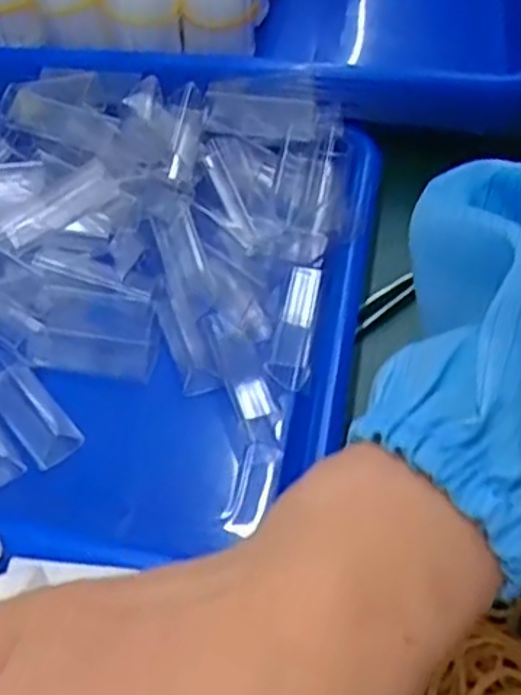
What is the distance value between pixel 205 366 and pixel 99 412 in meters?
0.048

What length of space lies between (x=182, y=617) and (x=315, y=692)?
34 mm

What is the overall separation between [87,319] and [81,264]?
0.027 meters

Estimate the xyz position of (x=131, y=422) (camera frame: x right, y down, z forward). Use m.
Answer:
(-0.053, 0.030, 0.340)

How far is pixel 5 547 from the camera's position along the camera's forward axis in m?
0.281

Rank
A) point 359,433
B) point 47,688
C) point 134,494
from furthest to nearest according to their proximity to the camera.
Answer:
point 134,494, point 359,433, point 47,688

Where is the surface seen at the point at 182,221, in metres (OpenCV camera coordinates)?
(-0.035, -0.056, 0.365)

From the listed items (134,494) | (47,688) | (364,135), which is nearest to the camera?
(47,688)

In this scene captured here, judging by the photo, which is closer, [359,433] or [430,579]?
[430,579]

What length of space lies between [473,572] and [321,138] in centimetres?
25.4

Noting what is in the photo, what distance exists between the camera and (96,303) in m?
0.359

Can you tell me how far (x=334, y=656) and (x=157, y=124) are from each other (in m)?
0.279

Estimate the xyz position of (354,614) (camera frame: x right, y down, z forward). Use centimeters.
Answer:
(2.1, 6.1, 20.0)

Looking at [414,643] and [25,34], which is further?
[25,34]

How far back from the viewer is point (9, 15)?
0.446 metres

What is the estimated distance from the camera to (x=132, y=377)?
34.8 centimetres

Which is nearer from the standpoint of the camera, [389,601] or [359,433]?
[389,601]

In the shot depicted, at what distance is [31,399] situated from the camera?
13.34 inches

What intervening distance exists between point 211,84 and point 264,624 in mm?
289

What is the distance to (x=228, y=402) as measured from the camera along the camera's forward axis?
344 mm

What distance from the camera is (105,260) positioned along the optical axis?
1.214ft

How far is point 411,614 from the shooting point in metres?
0.203

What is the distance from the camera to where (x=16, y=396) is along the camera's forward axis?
0.338m
